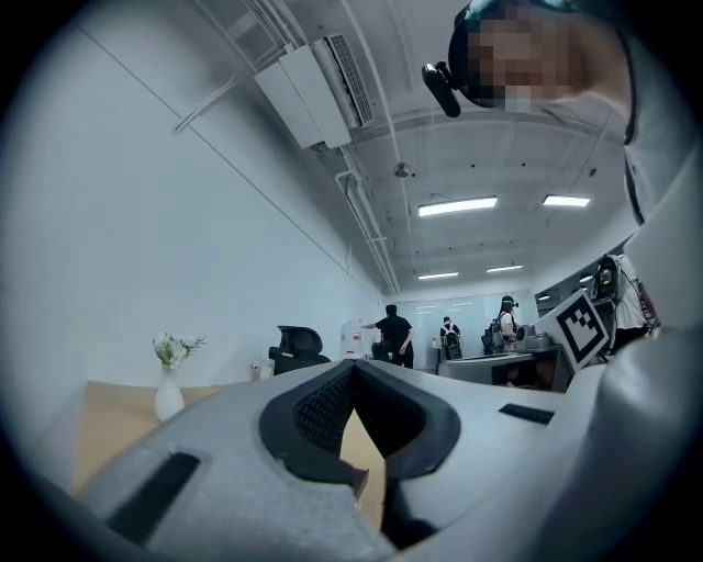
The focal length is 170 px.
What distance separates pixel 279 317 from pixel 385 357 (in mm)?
1460

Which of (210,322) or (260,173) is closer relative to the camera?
(210,322)

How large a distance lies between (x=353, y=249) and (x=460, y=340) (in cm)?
379.8

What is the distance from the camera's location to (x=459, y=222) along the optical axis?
350.9 centimetres

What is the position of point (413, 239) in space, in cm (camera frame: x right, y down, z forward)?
(174.5, -105.0, 437.2)

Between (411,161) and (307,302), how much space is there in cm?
259.2

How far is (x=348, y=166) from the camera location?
160.6cm

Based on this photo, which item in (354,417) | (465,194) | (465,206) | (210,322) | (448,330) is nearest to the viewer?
(354,417)

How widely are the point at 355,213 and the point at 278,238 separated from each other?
1298 mm

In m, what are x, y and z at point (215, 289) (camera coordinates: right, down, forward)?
(-0.771, 0.067, 0.793)

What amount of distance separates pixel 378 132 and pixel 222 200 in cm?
197.5

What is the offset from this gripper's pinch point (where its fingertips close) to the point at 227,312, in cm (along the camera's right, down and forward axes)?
(-74.2, 15.6, 73.8)

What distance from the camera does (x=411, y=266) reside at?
5.381m

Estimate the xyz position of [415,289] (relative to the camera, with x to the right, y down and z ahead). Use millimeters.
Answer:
(2134, 386, 5211)

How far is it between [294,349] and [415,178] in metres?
3.074

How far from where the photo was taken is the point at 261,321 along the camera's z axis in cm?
108.6

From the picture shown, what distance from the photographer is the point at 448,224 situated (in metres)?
3.642

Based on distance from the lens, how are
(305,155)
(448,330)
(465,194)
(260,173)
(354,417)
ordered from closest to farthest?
(354,417) < (260,173) < (305,155) < (465,194) < (448,330)

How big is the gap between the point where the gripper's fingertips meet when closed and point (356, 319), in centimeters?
294.4

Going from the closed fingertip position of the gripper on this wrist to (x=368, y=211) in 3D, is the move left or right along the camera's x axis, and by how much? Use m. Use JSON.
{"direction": "right", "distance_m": 0.238}

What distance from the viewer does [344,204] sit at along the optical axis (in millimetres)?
2884

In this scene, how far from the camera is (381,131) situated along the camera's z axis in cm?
166.3

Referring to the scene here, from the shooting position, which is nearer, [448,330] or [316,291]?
[316,291]

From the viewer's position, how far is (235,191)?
93.2cm

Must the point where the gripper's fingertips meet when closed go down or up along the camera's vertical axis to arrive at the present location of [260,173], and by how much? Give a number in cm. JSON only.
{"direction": "up", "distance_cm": 91.7}

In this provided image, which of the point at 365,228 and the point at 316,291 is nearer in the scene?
the point at 316,291

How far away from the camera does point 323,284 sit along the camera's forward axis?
1.986 metres
